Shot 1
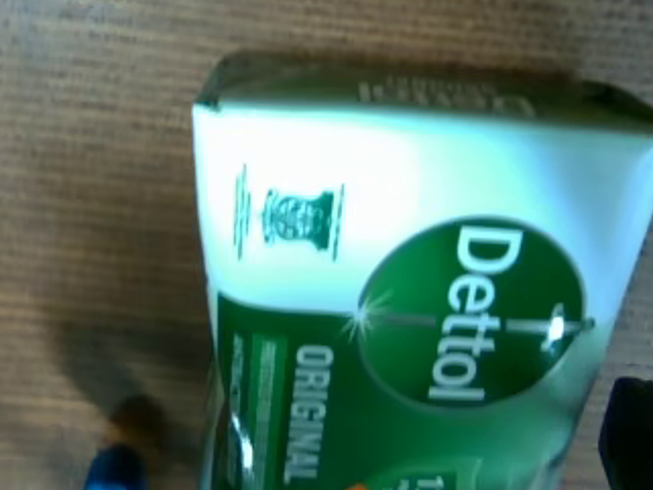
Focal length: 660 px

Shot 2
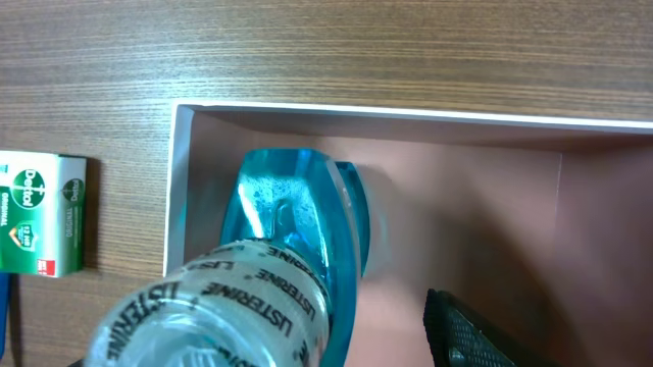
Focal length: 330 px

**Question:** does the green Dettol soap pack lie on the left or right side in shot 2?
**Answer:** left

